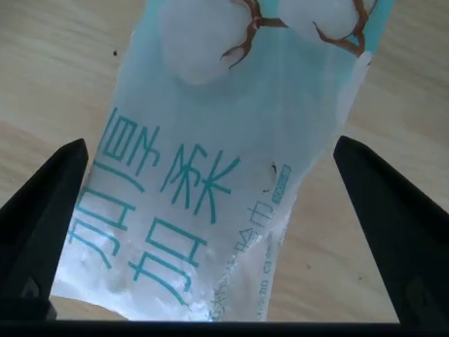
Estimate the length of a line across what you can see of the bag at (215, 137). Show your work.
Real size: about 8.1 cm
Edge pixels: (114, 100), (308, 171)
Apparent size = sqrt((308 - 114)^2 + (171 - 100)^2) = 207 px
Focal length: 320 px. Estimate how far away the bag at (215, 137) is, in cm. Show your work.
Distance from the camera = focal length * real size / apparent size = 320 * 8.1 / 207 = 12.5 cm
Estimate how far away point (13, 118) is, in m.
0.191
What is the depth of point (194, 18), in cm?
12.9
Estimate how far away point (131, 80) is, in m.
0.128
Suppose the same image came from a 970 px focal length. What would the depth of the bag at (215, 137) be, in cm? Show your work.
Distance from the camera = focal length * real size / apparent size = 970 * 8.1 / 207 = 38.0 cm
